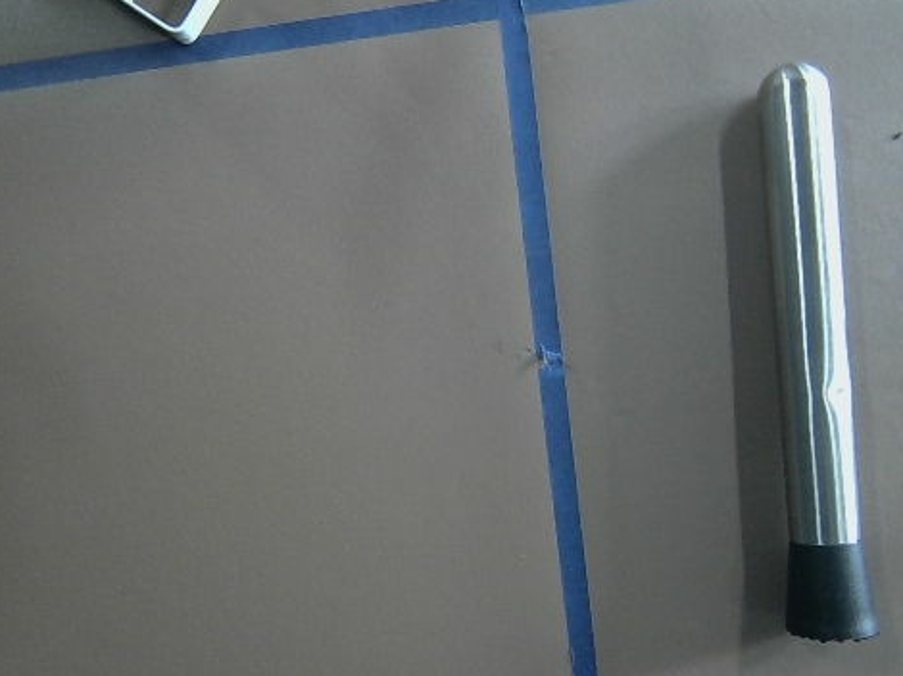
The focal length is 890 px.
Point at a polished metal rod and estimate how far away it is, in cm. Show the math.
Position in the image: (830, 588)
Edge pixels: (802, 64), (833, 639)
Size in pixels = √((833 - 802)² + (639 - 64)²) = 576 px
Actual size ≈ 20.7 cm
Distance from the camera = focal length · actual size / size in pixels = 890 · 20.7 / 576 = 32.0 cm
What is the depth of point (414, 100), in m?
0.339
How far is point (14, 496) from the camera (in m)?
0.360
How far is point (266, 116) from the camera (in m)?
0.343
